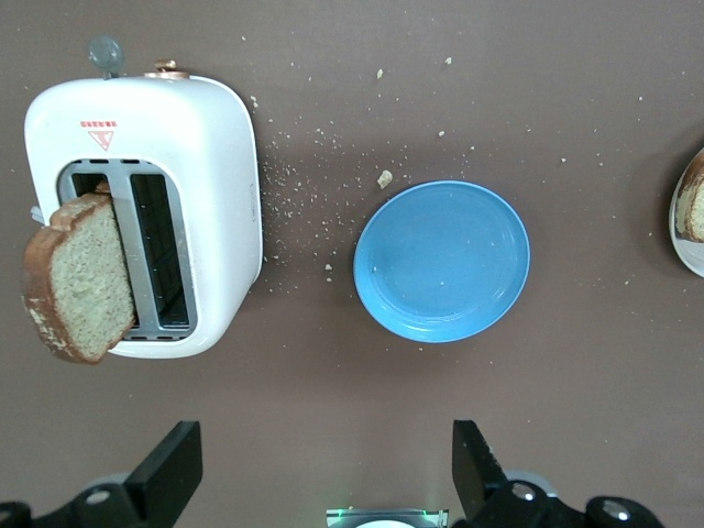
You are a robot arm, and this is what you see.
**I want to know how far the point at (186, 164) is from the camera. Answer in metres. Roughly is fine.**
0.30 m.

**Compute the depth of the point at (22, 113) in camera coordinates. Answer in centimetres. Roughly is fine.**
43 cm.

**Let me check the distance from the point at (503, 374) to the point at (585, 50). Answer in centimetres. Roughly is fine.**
39 cm.

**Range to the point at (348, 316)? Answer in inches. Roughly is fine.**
21 in.

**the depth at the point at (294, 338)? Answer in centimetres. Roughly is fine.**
55 cm.

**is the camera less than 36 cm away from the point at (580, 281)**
No.

